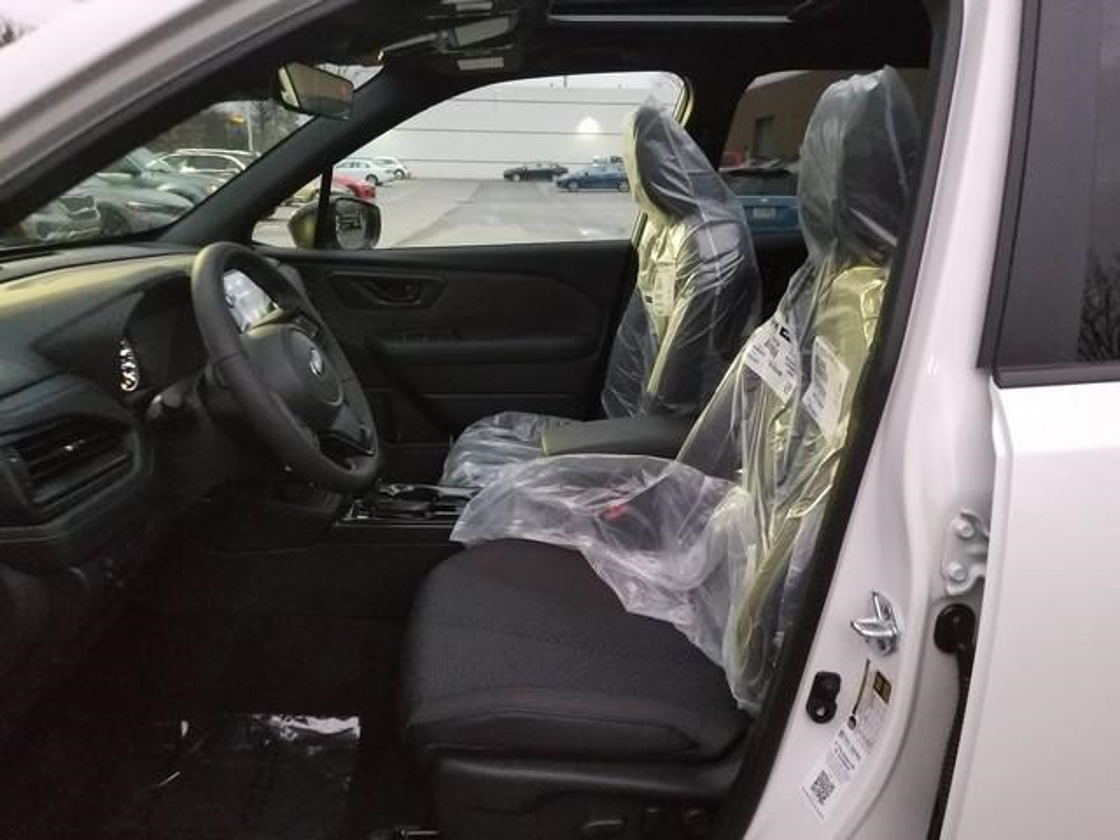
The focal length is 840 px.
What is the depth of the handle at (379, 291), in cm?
215.9
